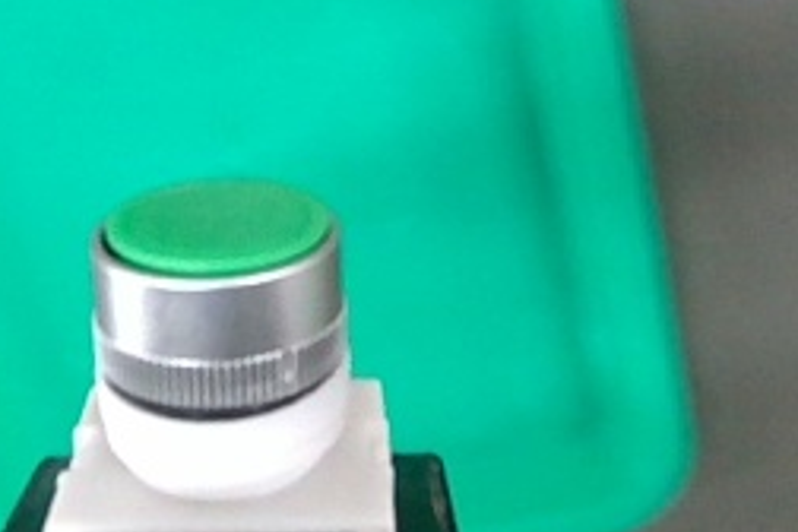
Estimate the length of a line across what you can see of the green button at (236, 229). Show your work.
Actual size: about 2.6 cm
Edge pixels: (106, 229), (330, 229)
Size in the image = 330 - 106 = 224 px
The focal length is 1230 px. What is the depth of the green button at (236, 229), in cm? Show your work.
Depth = focal length * actual size / size in the image = 1230 * 2.6 / 224 = 14.3 cm
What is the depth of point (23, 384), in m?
0.454
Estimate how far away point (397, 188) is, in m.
0.428
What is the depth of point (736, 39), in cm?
41.0
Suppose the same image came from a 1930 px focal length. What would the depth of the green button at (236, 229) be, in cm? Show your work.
Depth = focal length * actual size / size in the image = 1930 * 2.6 / 224 = 22.4 cm
